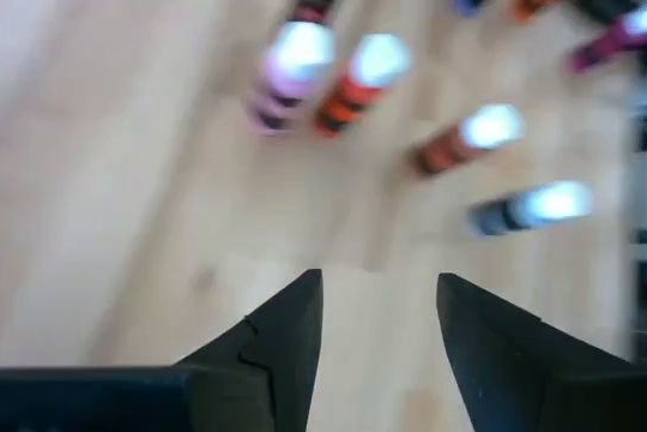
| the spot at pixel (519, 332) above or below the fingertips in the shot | below |
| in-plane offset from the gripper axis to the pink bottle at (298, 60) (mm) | left by 37; up by 65 |
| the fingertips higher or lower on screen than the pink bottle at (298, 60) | lower |
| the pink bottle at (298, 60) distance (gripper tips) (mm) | 156 |
